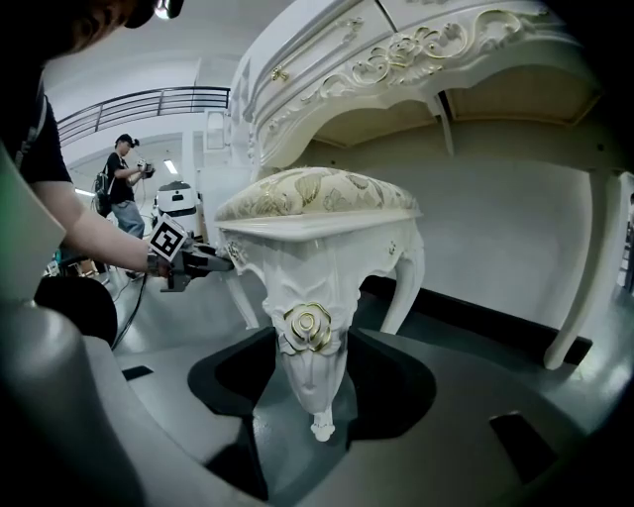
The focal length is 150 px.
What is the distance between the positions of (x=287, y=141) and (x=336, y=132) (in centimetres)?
23.4

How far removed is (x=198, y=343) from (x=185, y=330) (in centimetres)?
13.3

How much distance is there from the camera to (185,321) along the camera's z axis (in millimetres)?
537

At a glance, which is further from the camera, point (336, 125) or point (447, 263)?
point (447, 263)

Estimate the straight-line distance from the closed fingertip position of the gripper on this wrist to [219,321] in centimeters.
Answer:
64.9

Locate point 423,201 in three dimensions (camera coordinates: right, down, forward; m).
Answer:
(0.340, -0.173, 0.397)

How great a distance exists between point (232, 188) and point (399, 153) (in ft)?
3.112

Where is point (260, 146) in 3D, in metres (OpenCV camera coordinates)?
(-0.132, -0.262, 0.296)

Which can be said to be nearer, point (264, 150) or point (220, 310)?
point (264, 150)

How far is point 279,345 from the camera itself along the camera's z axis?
3.35 inches

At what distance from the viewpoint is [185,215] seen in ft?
5.552

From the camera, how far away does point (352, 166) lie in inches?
20.12

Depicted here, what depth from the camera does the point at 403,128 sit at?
314 mm

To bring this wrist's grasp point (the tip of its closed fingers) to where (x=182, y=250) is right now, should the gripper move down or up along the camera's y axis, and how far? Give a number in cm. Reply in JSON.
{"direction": "up", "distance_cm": 6.6}

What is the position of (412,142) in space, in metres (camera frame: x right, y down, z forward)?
(0.297, -0.350, 0.345)

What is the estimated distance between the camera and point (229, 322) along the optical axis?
1.806ft

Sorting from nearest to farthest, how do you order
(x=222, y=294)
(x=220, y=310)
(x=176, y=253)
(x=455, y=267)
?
(x=176, y=253)
(x=455, y=267)
(x=220, y=310)
(x=222, y=294)

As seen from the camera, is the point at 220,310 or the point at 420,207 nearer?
the point at 420,207

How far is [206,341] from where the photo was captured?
445mm

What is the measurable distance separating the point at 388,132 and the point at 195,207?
2449 mm

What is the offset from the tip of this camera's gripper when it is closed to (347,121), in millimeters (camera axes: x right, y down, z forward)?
(88, -402, 199)

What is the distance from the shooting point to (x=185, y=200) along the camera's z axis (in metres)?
1.644

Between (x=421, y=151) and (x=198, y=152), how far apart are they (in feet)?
11.827

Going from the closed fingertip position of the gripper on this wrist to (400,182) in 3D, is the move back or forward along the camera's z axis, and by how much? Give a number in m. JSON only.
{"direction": "forward", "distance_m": 0.318}

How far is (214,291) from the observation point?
0.797 meters

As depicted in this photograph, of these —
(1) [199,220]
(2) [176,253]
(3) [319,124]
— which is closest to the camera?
(3) [319,124]

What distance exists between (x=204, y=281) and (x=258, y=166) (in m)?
0.948
